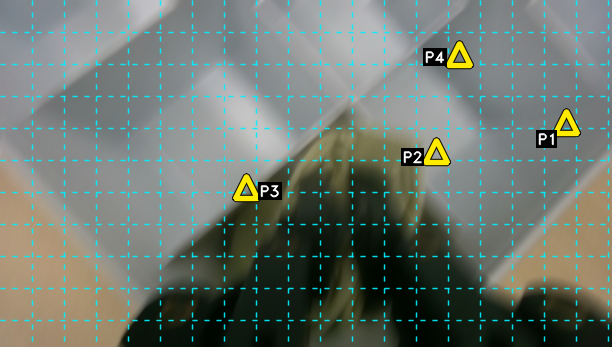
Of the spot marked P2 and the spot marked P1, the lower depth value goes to the spot marked P1.
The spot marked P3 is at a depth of 6.0 in.
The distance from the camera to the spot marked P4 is 6.1 in.
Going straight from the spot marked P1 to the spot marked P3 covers 5.3 in.
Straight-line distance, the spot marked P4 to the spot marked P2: 1.9 in.
